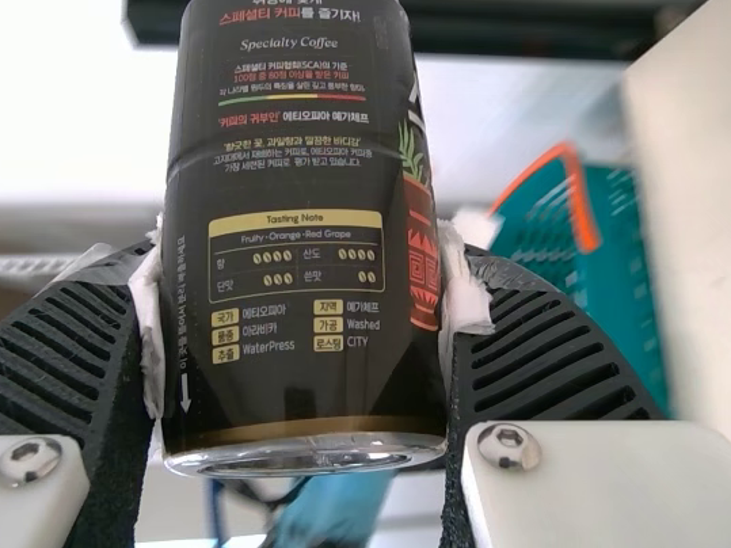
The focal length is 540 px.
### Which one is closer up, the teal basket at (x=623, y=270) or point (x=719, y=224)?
point (x=719, y=224)

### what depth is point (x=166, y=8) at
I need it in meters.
0.410

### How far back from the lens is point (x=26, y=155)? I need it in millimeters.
790

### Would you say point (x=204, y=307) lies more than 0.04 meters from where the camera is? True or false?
true

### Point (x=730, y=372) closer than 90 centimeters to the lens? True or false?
true

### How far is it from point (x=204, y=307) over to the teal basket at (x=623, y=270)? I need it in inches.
18.9

